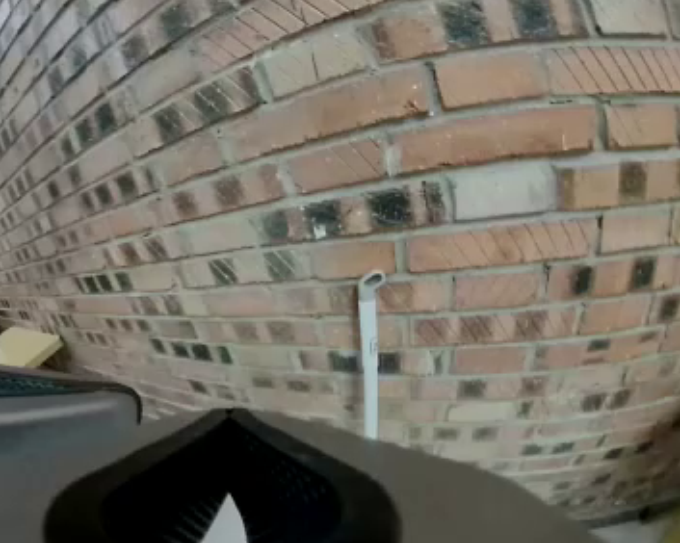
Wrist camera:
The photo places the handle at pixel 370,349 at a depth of 42.5cm.
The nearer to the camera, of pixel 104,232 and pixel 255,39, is pixel 255,39.
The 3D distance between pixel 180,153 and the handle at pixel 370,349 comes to 39.0cm.
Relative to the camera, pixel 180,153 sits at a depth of 34.3cm.
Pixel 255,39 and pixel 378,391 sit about 53.6cm from each other.
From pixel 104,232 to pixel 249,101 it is 38.6cm.
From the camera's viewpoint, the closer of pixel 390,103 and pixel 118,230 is pixel 390,103.
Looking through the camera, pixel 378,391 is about 48.9cm away.
